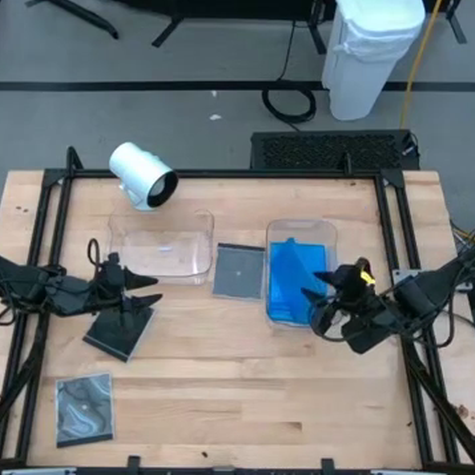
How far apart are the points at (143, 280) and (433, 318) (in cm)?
54.6
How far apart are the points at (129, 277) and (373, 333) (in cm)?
47.4
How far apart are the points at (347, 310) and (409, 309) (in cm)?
11.3
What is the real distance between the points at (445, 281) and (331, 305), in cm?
20.2
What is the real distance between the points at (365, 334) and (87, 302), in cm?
50.8
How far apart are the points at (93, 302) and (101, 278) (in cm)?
4.8
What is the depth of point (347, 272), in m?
0.76
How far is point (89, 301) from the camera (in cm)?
81.6
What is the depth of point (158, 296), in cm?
87.1
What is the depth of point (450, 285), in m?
0.70
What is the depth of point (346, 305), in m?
0.79
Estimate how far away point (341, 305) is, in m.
0.80
